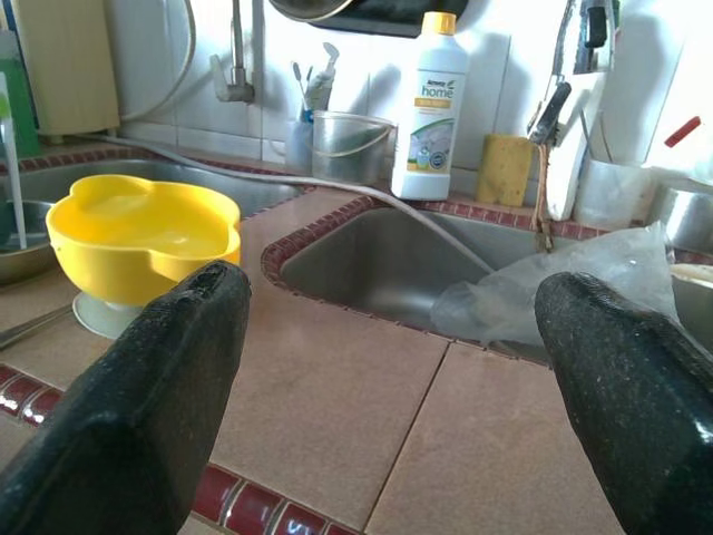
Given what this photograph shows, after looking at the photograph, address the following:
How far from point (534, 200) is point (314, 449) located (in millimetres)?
514

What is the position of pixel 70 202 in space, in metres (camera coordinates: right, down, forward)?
(-0.177, -0.035, 0.276)

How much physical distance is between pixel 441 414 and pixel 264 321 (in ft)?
0.42

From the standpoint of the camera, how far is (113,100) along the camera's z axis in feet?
2.71

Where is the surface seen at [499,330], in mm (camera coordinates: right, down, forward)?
(148, 74, 465)

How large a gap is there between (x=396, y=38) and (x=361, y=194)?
0.758 ft

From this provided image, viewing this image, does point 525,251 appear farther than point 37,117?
No

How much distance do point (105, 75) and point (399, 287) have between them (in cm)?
64.8

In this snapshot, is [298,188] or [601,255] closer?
[601,255]

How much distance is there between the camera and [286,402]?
0.22 m

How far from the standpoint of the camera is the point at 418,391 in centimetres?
23.6

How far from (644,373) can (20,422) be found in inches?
9.91

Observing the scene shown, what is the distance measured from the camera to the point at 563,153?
534 millimetres

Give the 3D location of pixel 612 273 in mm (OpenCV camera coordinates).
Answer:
(248, 14, 435)

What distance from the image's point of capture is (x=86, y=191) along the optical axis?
29.7 cm

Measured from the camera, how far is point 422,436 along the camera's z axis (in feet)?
0.68

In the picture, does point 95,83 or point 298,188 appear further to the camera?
point 95,83

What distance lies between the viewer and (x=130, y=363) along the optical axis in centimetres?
6.0

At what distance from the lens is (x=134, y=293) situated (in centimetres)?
24.3

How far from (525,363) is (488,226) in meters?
0.33

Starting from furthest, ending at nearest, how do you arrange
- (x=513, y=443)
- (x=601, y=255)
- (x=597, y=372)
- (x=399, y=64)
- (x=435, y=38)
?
(x=399, y=64)
(x=435, y=38)
(x=601, y=255)
(x=513, y=443)
(x=597, y=372)

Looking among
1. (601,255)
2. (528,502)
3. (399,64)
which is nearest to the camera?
(528,502)

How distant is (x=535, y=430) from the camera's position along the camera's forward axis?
8.44 inches
